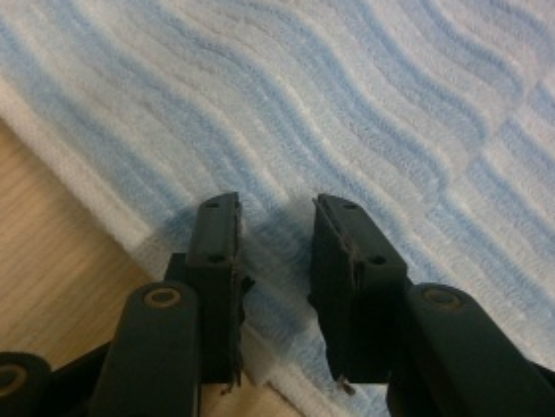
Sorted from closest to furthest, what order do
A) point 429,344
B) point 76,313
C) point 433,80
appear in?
1. point 429,344
2. point 76,313
3. point 433,80

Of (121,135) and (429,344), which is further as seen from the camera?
(121,135)

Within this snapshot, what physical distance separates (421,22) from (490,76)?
3.0 cm

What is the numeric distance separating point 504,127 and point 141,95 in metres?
0.118

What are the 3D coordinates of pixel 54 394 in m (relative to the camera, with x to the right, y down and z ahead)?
(-0.032, 0.026, 0.057)

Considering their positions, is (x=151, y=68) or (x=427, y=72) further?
(x=427, y=72)

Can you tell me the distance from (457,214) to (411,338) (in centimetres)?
7.9

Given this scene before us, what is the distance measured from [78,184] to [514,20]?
6.20 inches

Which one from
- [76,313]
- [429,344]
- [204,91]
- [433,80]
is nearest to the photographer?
[429,344]

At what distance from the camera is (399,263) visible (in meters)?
0.078

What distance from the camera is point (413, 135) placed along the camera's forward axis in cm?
14.0

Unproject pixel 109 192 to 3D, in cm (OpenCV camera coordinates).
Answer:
(-4.6, -0.4, 11.3)

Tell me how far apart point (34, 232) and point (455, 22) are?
0.496 feet

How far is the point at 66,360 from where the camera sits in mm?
101

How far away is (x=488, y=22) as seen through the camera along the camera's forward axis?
0.520ft

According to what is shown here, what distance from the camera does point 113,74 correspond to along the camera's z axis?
4.72 inches

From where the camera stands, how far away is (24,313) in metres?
0.101

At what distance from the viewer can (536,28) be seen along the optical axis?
0.532ft

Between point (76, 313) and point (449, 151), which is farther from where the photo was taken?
point (449, 151)

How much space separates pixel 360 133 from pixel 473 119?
40 mm

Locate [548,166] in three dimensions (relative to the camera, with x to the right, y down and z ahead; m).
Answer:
(0.089, -0.014, 0.150)

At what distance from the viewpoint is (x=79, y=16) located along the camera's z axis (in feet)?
0.396

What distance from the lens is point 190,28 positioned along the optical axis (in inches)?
5.06
